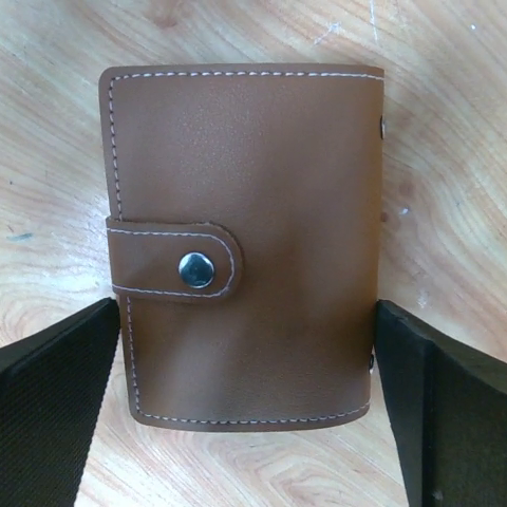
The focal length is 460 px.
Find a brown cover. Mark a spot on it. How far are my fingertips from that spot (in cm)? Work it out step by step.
Where the fingertips would meet: at (245, 310), depth ≈ 14.9 cm
Brown cover: at (241, 143), depth ≈ 11.8 cm
Ahead = object depth - fingertip depth = 11.8 - 14.9 = -3.1 cm
Right of the fingertips ≈ 0.0 cm
Down from the fingertips ≈ -4.7 cm
Total distance = sqrt(ahead^2 + right^2 + down^2) = sqrt((-3.1)^2 + 0.0^2 + (-4.7)^2) = 5.6 cm
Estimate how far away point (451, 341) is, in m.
0.10
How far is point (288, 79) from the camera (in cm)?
11.5
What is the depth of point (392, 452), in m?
0.16
